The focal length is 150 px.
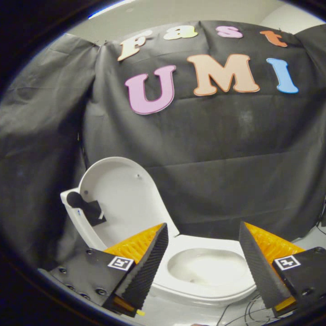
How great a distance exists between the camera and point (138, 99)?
2.526ft

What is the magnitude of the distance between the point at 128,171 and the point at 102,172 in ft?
0.374

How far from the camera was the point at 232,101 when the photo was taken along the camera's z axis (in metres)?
0.626

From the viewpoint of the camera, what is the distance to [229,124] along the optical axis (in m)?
0.658

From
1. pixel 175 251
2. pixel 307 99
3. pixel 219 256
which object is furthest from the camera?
pixel 307 99

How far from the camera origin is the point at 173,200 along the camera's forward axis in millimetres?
775

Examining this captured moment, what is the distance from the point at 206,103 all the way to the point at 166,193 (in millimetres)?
576

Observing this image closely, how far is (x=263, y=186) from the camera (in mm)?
641

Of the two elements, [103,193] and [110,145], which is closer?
[103,193]

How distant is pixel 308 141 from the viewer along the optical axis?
21.82 inches

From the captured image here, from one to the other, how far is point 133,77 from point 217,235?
3.890 ft

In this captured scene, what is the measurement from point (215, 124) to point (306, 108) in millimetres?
617

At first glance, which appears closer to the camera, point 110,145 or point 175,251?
point 175,251

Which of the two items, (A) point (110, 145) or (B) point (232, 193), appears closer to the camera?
(B) point (232, 193)

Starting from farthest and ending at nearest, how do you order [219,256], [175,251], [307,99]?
[307,99], [175,251], [219,256]

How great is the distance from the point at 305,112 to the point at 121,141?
1.118 metres

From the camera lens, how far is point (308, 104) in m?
0.507

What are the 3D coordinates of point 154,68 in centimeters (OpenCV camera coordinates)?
(-10.4, -61.7, 70.2)

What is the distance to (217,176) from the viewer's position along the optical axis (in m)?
0.707

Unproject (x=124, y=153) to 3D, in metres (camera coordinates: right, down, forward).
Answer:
(-0.223, -0.060, 0.825)

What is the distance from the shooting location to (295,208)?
55.1 centimetres

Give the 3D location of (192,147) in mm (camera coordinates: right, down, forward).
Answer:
(146, -93, 730)

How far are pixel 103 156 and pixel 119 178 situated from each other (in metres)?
0.413
